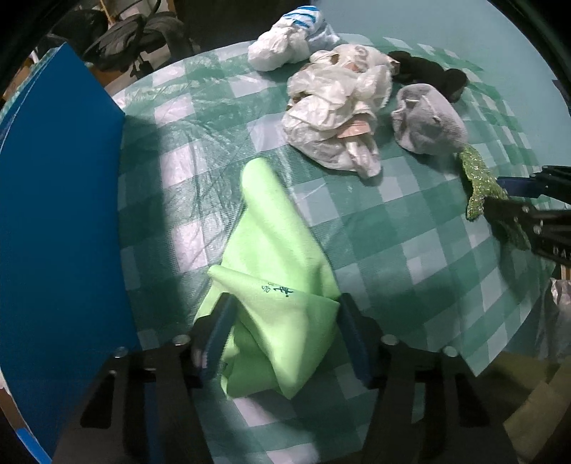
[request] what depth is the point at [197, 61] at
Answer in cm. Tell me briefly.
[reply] The point at [197, 61] sits 13 cm from the camera.
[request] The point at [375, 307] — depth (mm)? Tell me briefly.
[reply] The z-distance from the camera to the point at [375, 307] is 108 mm.
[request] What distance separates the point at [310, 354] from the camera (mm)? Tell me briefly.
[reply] In this image, the depth of the point at [310, 354] is roughly 95 mm.
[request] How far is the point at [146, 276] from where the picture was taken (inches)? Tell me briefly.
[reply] From the viewpoint of this photo, the point at [146, 276] is 4 in away.
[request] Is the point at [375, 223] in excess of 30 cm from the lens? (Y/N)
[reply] N
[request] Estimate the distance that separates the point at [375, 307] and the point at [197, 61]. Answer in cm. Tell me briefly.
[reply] The straight-line distance between the point at [375, 307] and the point at [197, 61] is 23 cm.
